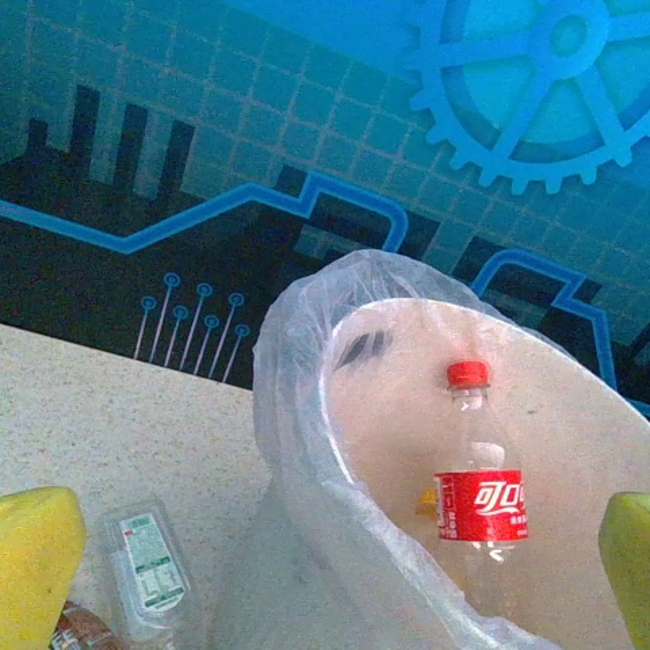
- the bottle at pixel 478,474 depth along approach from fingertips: 207 mm
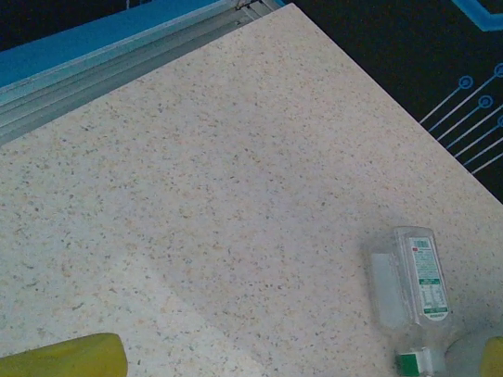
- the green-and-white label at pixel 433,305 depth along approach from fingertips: 187 mm
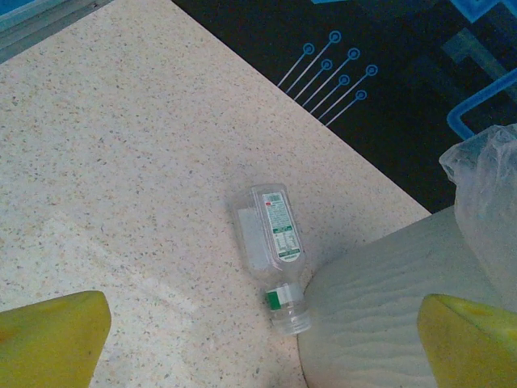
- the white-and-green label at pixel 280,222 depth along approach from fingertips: 224 mm
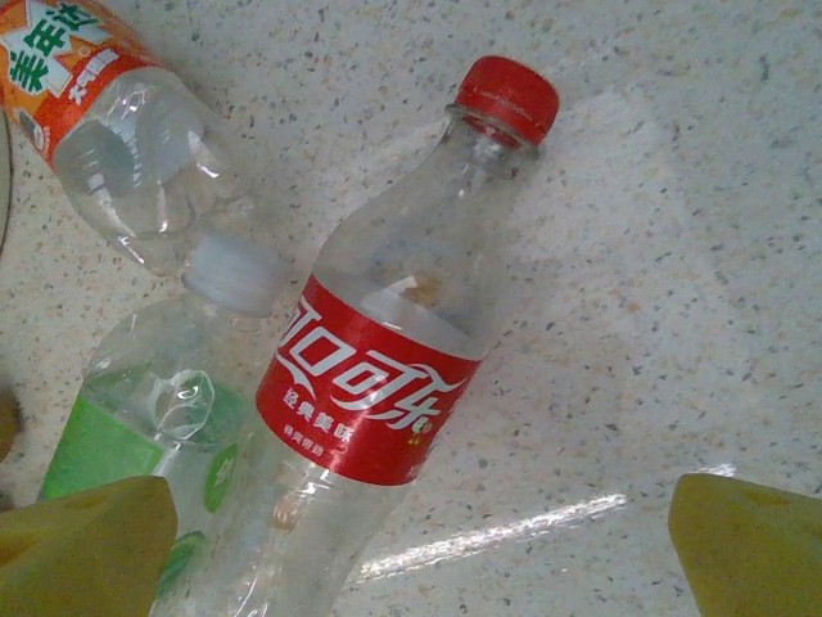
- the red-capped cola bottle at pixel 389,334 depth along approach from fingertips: 51 mm
